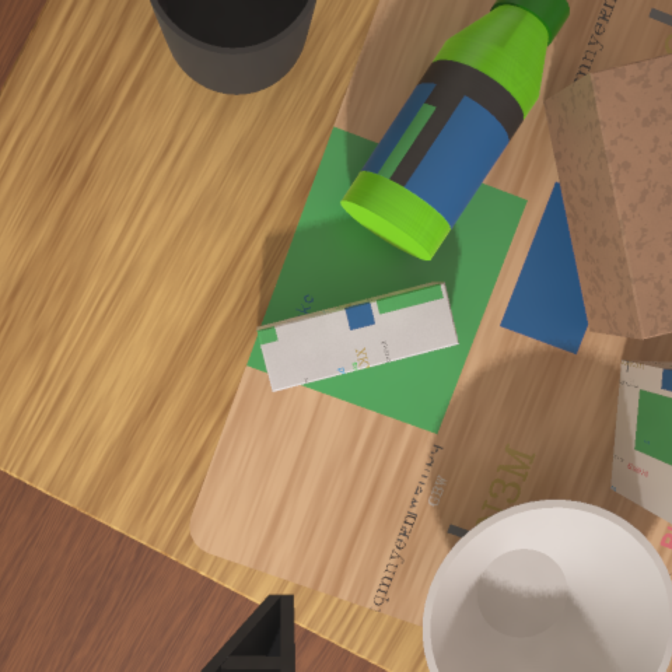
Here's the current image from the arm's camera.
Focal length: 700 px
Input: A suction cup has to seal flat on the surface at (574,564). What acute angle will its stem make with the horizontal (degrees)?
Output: 45 deg.
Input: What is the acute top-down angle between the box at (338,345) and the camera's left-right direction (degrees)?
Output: 14 deg.
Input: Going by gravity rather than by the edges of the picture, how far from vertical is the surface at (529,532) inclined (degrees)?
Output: 45 deg.
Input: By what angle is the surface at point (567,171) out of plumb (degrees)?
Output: 0 deg.
